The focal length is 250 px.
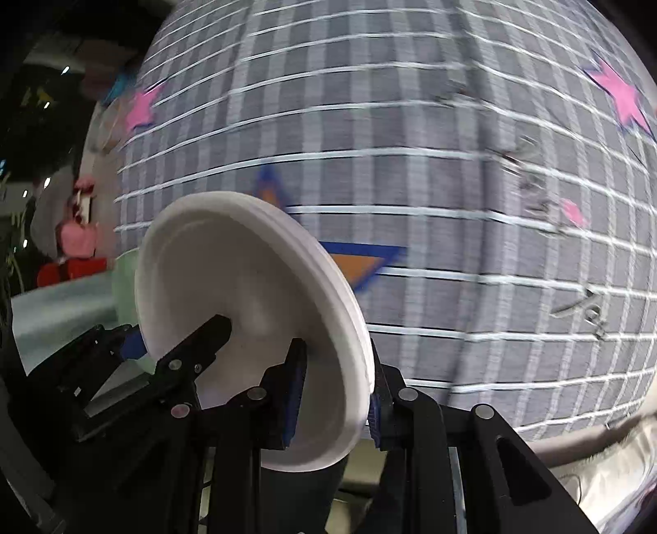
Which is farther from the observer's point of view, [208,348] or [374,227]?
[374,227]

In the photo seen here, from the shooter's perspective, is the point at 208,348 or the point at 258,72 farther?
the point at 258,72

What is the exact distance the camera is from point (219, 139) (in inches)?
8.45

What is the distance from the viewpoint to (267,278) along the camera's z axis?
0.394 feet

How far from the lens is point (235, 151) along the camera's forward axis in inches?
8.28

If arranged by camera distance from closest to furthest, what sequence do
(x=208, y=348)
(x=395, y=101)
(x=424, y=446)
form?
(x=424, y=446)
(x=208, y=348)
(x=395, y=101)

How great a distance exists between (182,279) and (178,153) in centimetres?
20.9

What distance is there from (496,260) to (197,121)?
332 mm

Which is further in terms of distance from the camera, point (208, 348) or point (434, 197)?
point (434, 197)

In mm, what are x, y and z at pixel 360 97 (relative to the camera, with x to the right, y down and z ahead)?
(24, -147, 166)

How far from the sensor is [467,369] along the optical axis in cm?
17.0

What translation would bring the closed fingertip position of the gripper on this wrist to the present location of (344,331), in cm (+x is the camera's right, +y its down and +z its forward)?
(0.4, -1.9, -4.8)

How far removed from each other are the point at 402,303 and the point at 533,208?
129 millimetres

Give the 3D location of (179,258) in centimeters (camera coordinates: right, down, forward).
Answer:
(-8.6, -1.2, 12.5)

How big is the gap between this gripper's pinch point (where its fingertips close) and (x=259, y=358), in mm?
44

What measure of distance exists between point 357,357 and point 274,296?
5.8 cm

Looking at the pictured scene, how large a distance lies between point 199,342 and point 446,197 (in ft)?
0.593

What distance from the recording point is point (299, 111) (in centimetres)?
18.4

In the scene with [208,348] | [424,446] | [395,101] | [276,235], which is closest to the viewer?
[424,446]

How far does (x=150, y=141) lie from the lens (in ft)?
0.841

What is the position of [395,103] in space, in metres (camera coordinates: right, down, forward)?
(0.051, -0.137, 0.159)

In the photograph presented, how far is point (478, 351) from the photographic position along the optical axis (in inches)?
6.53

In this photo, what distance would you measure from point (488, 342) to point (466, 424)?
0.416ft

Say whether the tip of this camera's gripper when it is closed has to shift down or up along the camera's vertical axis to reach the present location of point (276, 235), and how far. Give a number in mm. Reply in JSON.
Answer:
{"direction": "up", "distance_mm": 51}

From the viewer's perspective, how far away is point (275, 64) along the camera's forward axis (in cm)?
18.3

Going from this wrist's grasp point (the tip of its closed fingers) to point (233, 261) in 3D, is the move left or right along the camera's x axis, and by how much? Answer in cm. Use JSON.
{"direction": "left", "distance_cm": 5.0}

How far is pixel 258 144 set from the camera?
20.1 centimetres
